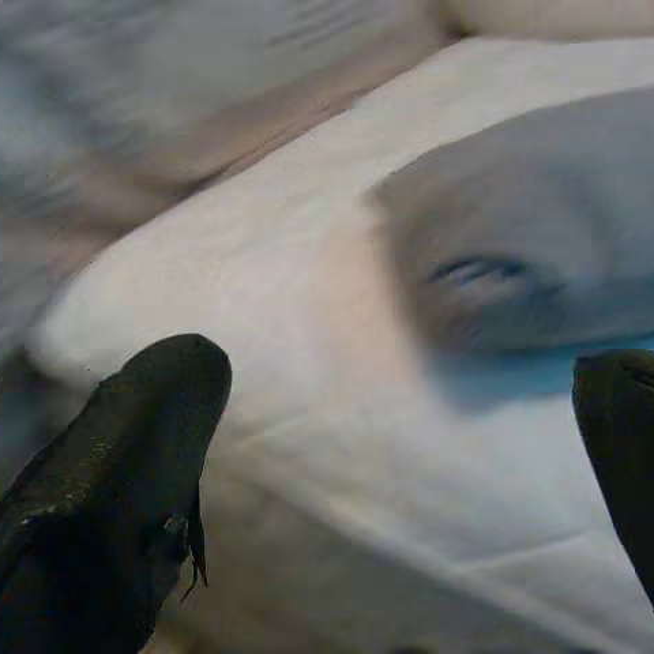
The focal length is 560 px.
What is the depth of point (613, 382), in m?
0.088
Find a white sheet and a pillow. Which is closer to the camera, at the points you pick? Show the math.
White sheet: at (447, 463), depth ≈ 36.2 cm
Pillow: at (621, 214), depth ≈ 31.5 cm
Depths: 31.5 < 36.2
Answer: pillow
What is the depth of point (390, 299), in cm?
46.3
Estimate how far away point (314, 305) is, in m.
0.470
